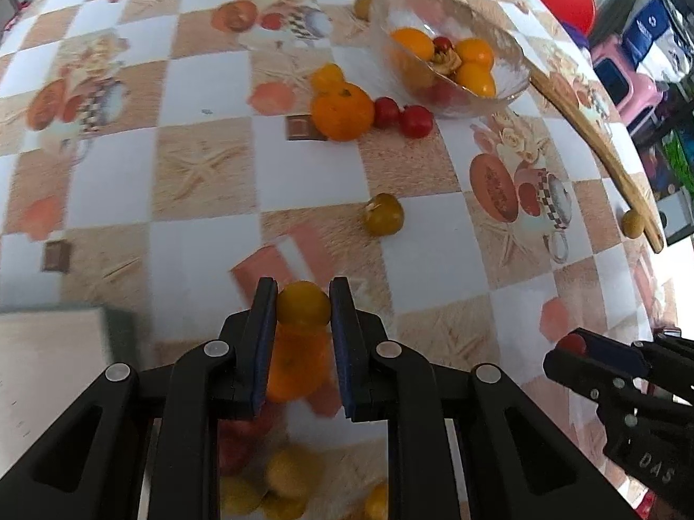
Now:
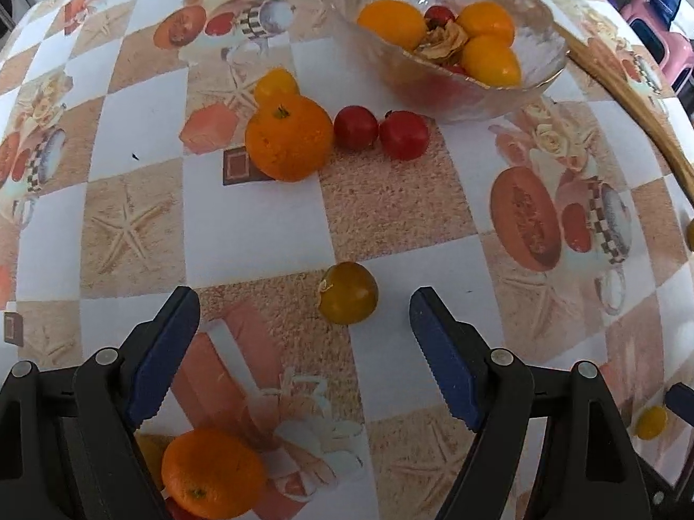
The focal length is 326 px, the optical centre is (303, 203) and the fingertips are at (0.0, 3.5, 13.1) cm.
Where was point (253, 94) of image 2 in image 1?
[308, 79]
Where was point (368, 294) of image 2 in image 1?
[399, 217]
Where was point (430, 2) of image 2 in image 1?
[436, 33]
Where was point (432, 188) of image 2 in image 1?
[432, 159]
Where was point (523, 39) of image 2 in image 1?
[500, 67]
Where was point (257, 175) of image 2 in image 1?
[315, 135]
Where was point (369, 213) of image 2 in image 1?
[392, 169]
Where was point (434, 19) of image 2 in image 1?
[439, 46]
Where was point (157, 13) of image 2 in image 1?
[209, 0]
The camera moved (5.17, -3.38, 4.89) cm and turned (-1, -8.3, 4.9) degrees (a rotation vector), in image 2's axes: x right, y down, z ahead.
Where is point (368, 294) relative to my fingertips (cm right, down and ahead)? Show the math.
In image 1: (399, 217)
Lens distortion: small
With the camera's turn undone = (399, 217) rotated by (1, 8.3, -4.9) degrees = (454, 201)
Parallax in y = 201 − 294 = -93 px
Pixels from centre = 201 − 203 = -2 px
Depth = (focal length × move down − pixels from centre × move ahead) / parallax = (326 × (-3.38) − (-2) × 4.89) / (-93) = (-1101.88 − (-9.78)) / (-93) = -1092.1 / (-93) = 11.7 cm
Right of the camera = (x − centre x) × depth / focal length = (368 − 303) × 11.7 / 326 = 2.3 cm
Down from the camera = (y − centre y) × depth / focal length = (294 − 203) × 11.7 / 326 = 3.3 cm
From the fingertips = (right, down, depth) − fingertips = (2.3, 3.3, 11.7) − (0.0, 3.5, 13.1) = (2.3, -0.2, -1.4) cm
If I closed now, would that point be between the fingertips? maybe
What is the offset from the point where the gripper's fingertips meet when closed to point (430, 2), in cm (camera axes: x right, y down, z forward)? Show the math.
In image 1: (436, 33)
Lens distortion: large, but it has little effect on this depth
With the camera's turn undone = (436, 33) rotated by (1, 8.3, -4.9) degrees = (480, -1)
Parallax in x = 480 − 430 = 50 px
Pixels from centre = 480 − 303 = 177 px
Depth = (focal length × move right − pixels from centre × move ahead) / parallax = (326 × 5.17 − 177 × 4.89) / 50 = (1685.42 − 865.53) / 50 = 819.89 / 50 = 16.4 cm
Right of the camera ≈ 7.9 cm
Down from the camera ≈ -12.5 cm
From the fingertips = (right, down, depth) − fingertips = (7.9, -12.5, 16.4) − (0.0, 3.5, 13.1) = (7.9, -16.0, 3.3) cm
If I closed now, would that point be between the fingertips? no
